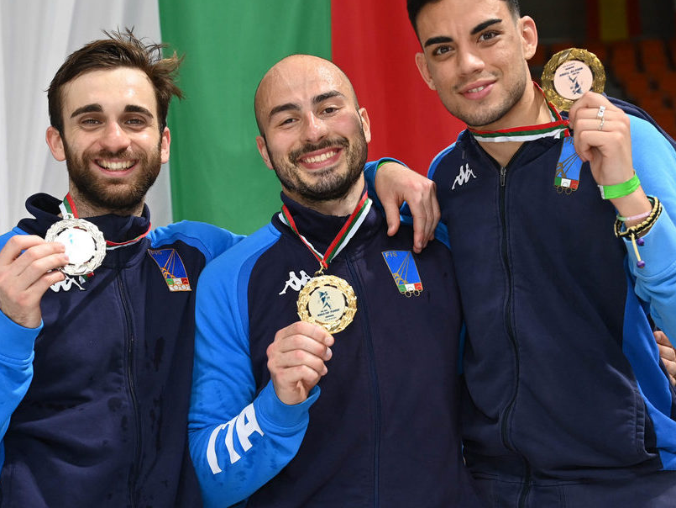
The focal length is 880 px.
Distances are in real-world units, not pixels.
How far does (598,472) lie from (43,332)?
4.32 feet

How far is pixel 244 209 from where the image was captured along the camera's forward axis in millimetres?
2913

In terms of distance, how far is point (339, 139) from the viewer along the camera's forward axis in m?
2.28

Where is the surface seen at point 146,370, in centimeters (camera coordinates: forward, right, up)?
(210, -46, -28)

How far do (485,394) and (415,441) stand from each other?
0.66 feet

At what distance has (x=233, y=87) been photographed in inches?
114

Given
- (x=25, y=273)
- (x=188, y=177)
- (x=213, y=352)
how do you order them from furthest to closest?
(x=188, y=177), (x=213, y=352), (x=25, y=273)

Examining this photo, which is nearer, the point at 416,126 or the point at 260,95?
the point at 260,95

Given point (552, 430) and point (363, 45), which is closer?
point (552, 430)

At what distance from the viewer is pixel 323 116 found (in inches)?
91.0

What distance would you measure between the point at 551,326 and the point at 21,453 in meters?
1.25

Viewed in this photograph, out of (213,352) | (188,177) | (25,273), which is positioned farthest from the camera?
(188,177)

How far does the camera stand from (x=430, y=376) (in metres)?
2.12

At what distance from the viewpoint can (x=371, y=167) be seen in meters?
2.49

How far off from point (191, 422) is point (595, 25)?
16835 millimetres

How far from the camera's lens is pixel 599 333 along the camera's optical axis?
204 cm

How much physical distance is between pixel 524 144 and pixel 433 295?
0.43 m

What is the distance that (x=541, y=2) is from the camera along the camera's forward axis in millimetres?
17617

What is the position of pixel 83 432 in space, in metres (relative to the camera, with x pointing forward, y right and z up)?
(1.99, -0.58, -0.40)

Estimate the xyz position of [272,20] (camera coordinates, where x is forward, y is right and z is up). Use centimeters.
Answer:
(295, -22, 78)

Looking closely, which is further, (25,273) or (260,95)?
(260,95)

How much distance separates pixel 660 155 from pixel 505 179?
36 centimetres

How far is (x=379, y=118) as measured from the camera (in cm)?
298
